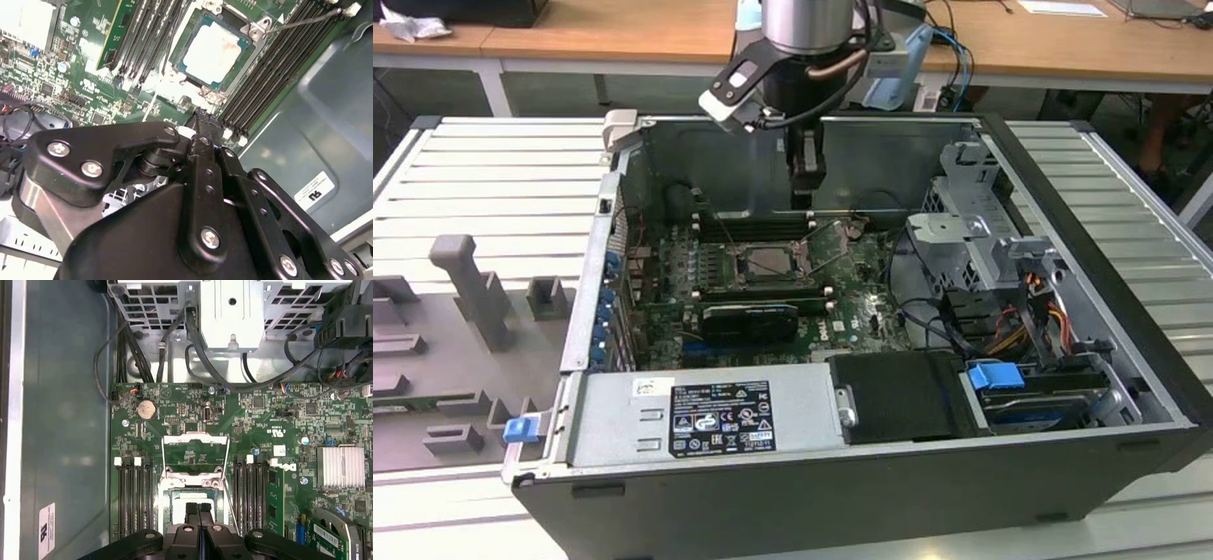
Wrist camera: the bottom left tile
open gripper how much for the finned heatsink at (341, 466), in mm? roughly 49 millimeters
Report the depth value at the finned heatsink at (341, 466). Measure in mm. roughly 242 millimeters
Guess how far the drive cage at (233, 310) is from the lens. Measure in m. roughly 0.175 meters
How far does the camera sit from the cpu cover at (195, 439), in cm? roughly 25.3 centimeters
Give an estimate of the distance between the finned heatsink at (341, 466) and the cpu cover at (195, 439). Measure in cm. roughly 15.7 centimeters
